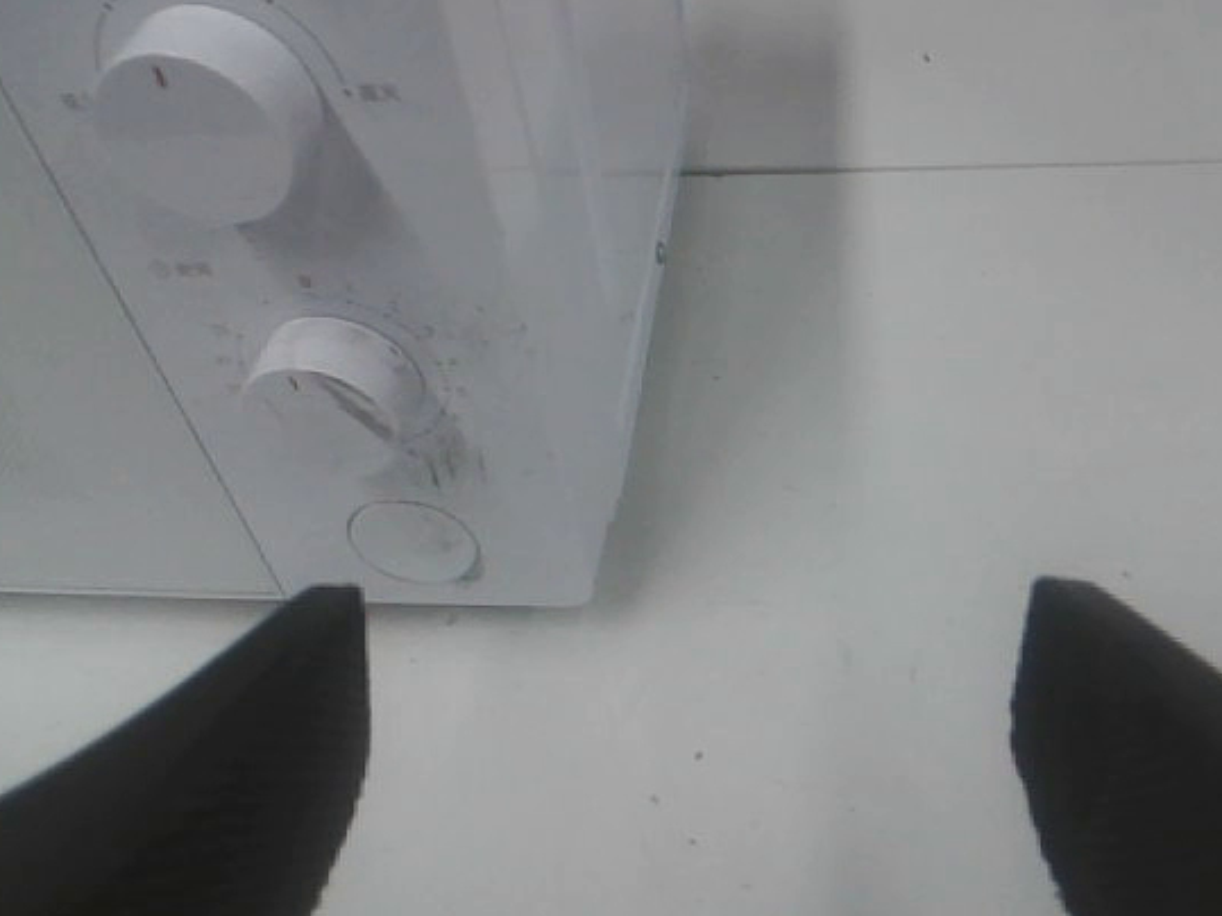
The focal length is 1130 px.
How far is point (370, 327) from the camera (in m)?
0.26
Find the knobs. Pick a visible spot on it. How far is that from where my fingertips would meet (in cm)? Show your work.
Where the fingertips would meet: at (692, 662), depth ≈ 12.0 cm
Knobs: at (196, 96), depth ≈ 20.2 cm
Ahead = object depth - fingertip depth = 20.2 - 12.0 = 8.2 cm
Right of the fingertips ≈ -8.8 cm
Down from the fingertips ≈ -7.9 cm
Total distance = √(ahead² + right² + down²) = √(8.2² + (-8.8)² + (-7.9)²) = 14.4 cm
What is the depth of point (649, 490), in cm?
37.9
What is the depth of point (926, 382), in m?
0.41
